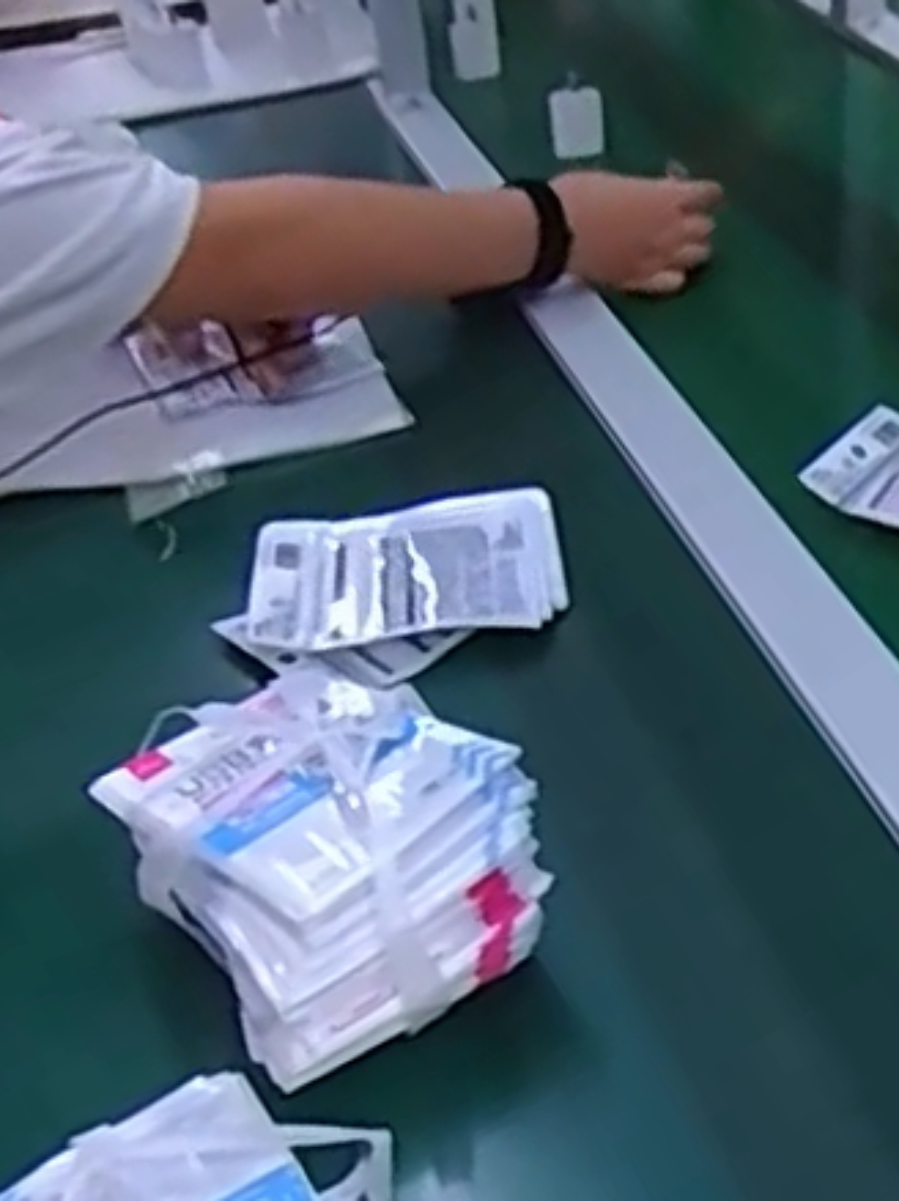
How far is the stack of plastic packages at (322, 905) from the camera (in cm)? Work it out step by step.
Opposite edges: (200, 947), (516, 746)
Actual size ~ 14.1 cm
Size in pixels = sqrt((516 - 200)**2 + (947 - 746)**2) = 375 px
Focal length ~ 1620 px
Depth = focal length * actual size / size in pixels = 1620 * 14.1 / 375 = 60.9 cm
